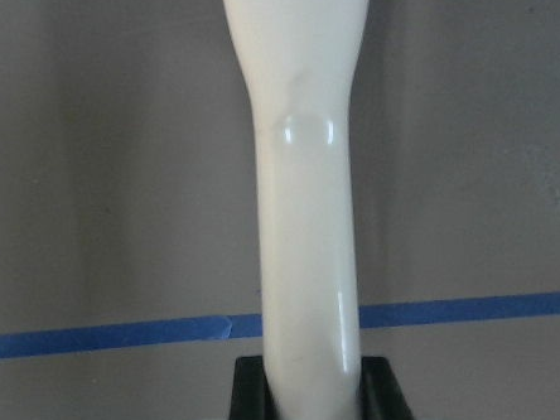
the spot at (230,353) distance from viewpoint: 23 centimetres.
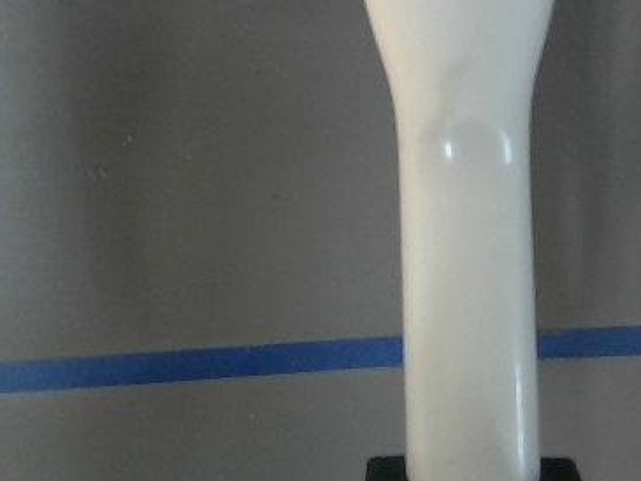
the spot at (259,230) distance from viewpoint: 23 centimetres.
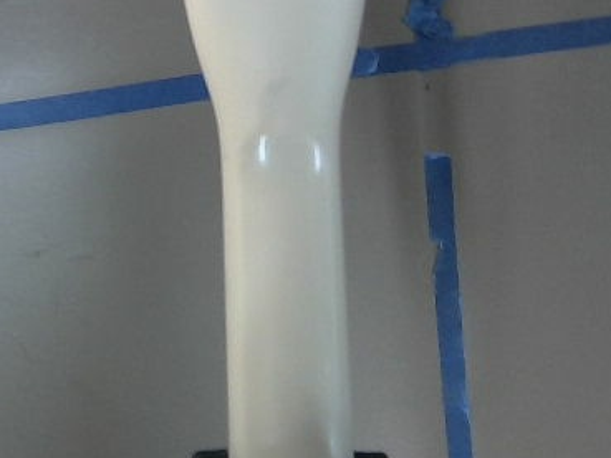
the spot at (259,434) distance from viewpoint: 14 centimetres.
